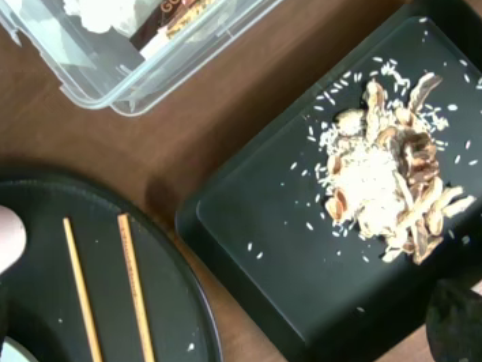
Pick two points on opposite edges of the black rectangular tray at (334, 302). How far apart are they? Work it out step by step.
True size ≈ 19.3 cm
Edge pixels: (305, 93), (472, 285)
Size in pixels = √((472 - 305)² + (285 - 93)²) = 254 px
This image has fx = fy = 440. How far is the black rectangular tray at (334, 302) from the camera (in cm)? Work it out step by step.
Distance = focal length · true size / size in pixels = 440 · 19.3 / 254 = 33.4 cm
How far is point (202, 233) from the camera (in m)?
0.38
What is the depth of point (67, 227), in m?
0.40
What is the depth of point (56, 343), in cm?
40.5
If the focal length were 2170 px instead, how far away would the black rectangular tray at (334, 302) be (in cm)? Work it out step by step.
Distance = focal length · true size / size in pixels = 2170 · 19.3 / 254 = 164.9 cm
